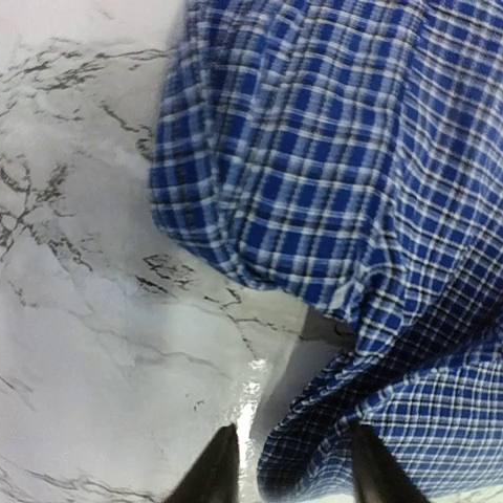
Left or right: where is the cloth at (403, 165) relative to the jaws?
right
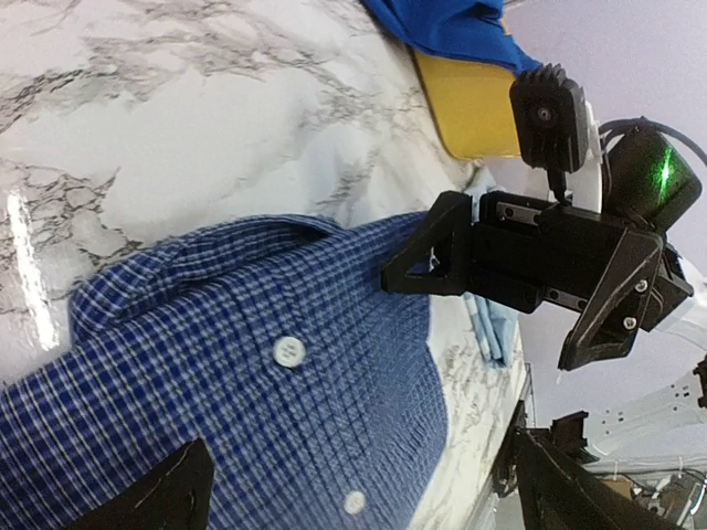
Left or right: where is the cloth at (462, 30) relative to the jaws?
right
